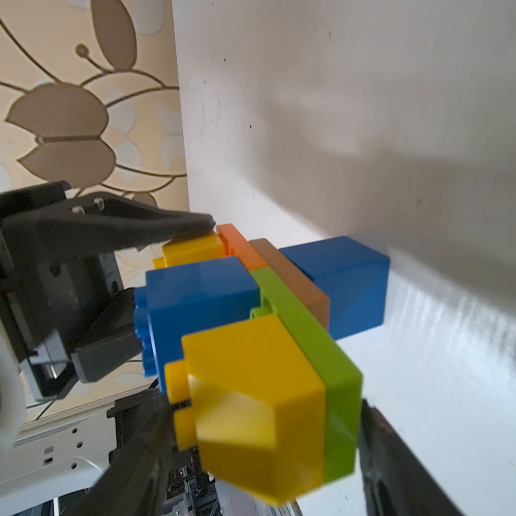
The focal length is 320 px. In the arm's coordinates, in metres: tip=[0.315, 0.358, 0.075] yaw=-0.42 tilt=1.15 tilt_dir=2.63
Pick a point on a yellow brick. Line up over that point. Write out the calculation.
Yellow brick: pixel (256, 385)
Going straight down, the gripper lands at: (420, 366)
Error right in the picture ≈ 0.009 m (measured parallel to the ground, though from here the point appears left of the landing spot)
Error up in the picture ≈ 0.026 m (measured parallel to the ground, though from here the point appears below the landing spot)
Picture right, in the arm's axes = (cos(yaw), sin(yaw)) = (cos(-0.42), sin(-0.42)) = (0.913, -0.408)
Picture up, in the arm's axes = (-sin(yaw), cos(yaw)) = (0.408, 0.913)
Move = error right × picture right + error up × picture up = 0.009 × (0.913, -0.408) + 0.026 × (0.408, 0.913) = (0.019, 0.020) m
New position = tip + move = (0.315, 0.358) + (0.019, 0.020) = (0.334, 0.378) m
Length of the move = √(0.019² + 0.020²) = 0.028 m
Lined up before the move (within 0.02 m)? 0.028 ≥ 0.02, so no
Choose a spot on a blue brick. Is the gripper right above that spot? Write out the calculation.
Blue brick: pixel (347, 268)
Going straight down, the gripper lands at: (420, 366)
Error right in the picture ≈ -0.028 m
Error up in the picture ≈ 0.030 m
Picture right, in the arm's axes = (cos(yaw), sin(yaw)) = (cos(-0.42), sin(-0.42)) = (0.913, -0.408)
Picture up, in the arm's axes = (-sin(yaw), cos(yaw)) = (0.408, 0.913)
Move = error right × picture right + error up × picture up = -0.028 × (0.913, -0.408) + 0.030 × (0.408, 0.913) = (-0.013, 0.039) m
New position = tip + move = (0.315, 0.358) + (-0.013, 0.039) = (0.302, 0.397) m
Length of the move = √((-0.013)² + 0.039²) = 0.041 m
Lined up (within 0.02 m)? 0.041 ≥ 0.02, so no
